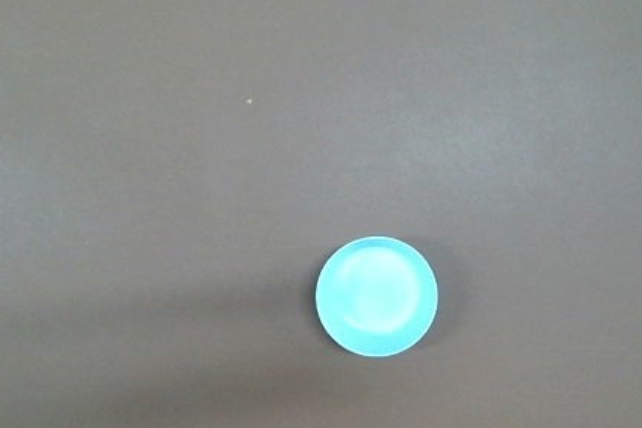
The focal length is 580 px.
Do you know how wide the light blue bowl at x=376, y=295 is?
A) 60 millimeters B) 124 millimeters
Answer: B)
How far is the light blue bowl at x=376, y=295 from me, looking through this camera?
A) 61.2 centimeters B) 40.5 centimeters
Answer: A)
